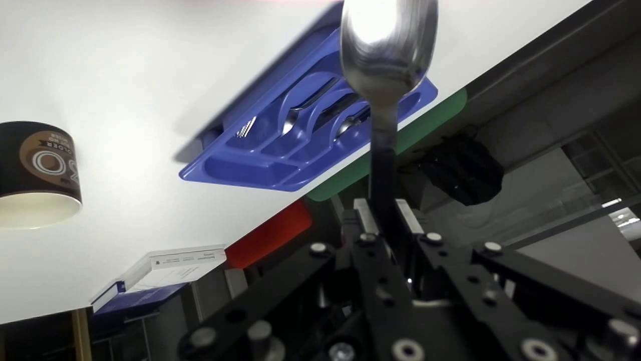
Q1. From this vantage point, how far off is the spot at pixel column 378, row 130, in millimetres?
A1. 158 mm

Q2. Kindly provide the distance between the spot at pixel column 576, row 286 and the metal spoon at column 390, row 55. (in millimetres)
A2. 110 mm

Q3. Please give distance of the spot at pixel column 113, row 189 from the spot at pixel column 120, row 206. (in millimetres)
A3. 65 mm

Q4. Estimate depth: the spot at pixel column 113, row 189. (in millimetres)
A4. 549 mm

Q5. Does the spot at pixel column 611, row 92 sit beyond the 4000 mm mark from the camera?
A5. nope

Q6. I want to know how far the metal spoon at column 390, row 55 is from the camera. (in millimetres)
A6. 153 mm

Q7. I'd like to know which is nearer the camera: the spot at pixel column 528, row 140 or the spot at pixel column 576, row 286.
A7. the spot at pixel column 576, row 286

